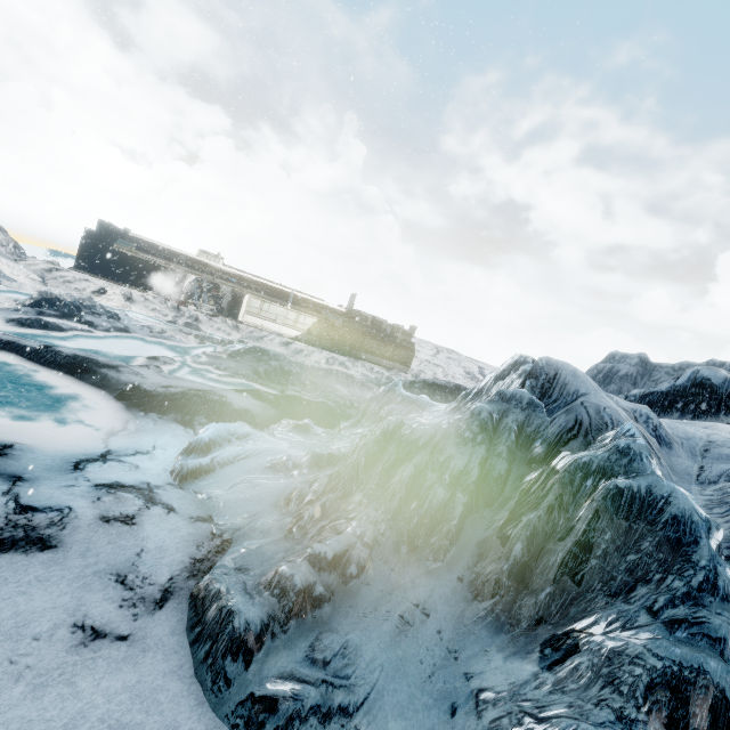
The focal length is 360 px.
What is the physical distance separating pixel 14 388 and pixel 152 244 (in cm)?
2910

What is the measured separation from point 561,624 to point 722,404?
610 inches

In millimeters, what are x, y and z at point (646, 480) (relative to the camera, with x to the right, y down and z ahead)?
(3229, 1329, 4191)

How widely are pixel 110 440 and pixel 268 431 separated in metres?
4.04

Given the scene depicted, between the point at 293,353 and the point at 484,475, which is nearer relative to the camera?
the point at 484,475

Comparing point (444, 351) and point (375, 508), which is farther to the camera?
point (444, 351)

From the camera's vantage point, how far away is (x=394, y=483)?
5.73 m

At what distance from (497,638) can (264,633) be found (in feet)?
8.82

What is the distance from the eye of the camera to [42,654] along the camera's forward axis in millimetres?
3961

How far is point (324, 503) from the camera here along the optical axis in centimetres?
624

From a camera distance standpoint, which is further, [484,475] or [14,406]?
[14,406]

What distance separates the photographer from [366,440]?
6.52 meters

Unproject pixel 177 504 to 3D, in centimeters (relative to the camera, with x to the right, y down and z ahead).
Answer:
(-356, 265, 692)

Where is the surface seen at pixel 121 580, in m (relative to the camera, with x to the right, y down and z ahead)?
(-3.36, 2.97, 5.04)

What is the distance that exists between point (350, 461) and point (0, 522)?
5143 millimetres

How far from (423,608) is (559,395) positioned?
470cm

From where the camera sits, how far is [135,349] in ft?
60.8

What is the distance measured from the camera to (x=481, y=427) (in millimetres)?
6152

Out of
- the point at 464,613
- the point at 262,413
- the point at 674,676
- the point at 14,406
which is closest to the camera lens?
the point at 674,676

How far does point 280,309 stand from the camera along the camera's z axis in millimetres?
35844

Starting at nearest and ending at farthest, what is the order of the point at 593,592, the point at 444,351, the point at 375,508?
the point at 593,592 < the point at 375,508 < the point at 444,351

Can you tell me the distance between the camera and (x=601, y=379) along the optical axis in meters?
37.2

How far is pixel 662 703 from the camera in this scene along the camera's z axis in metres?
2.92
